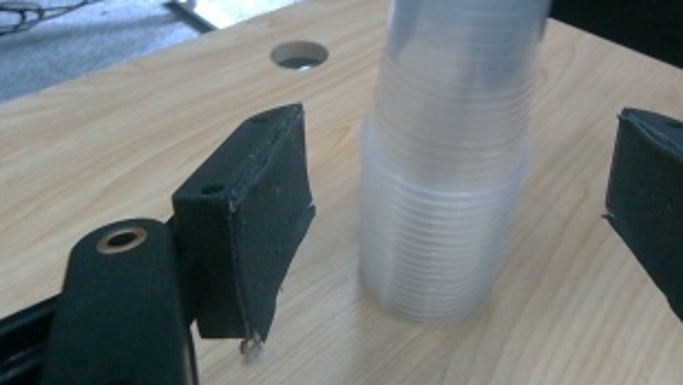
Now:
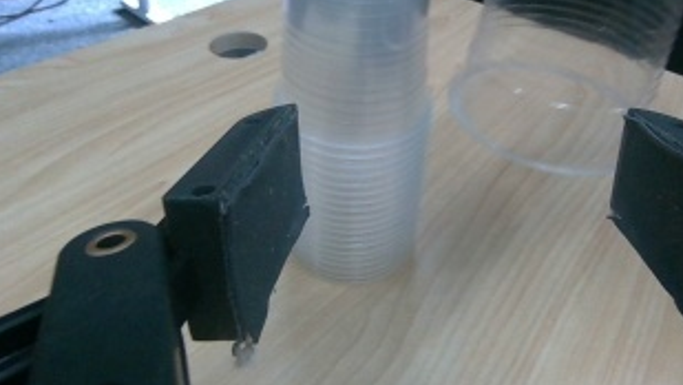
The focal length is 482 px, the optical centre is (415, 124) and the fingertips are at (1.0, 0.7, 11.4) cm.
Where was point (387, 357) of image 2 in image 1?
out of view
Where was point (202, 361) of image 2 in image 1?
out of view
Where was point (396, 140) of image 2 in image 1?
[492, 189]
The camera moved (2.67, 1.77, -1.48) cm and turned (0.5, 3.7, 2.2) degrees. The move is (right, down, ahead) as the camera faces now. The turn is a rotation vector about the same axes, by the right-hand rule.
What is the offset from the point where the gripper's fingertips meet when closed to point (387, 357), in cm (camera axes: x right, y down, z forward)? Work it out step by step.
Match in image 1: out of view, so can't triangulate
Depth ≈ 21.8 cm
Right of the camera = (x - centre x) · depth / focal length = (387 - 415) · 21.8 / 482 = -1.3 cm
Down from the camera = (y - centre y) · depth / focal length = (357 - 124) · 21.8 / 482 = 10.5 cm
Offset = (right, down, depth) - fingertips = (-1.3, 10.5, 21.8) - (1.0, 0.7, 11.4) = (-2.3, 9.8, 10.4) cm
Between the fingers? no
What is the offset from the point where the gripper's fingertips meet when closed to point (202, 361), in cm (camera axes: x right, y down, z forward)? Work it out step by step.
Match in image 1: out of view, so can't triangulate
Depth ≈ 20.8 cm
Right of the camera = (x - centre x) · depth / focal length = (202 - 415) · 20.8 / 482 = -9.2 cm
Down from the camera = (y - centre y) · depth / focal length = (361 - 124) · 20.8 / 482 = 10.2 cm
Offset = (right, down, depth) - fingertips = (-9.2, 10.2, 20.8) - (1.0, 0.7, 11.4) = (-10.2, 9.5, 9.4) cm
Between the fingers? no
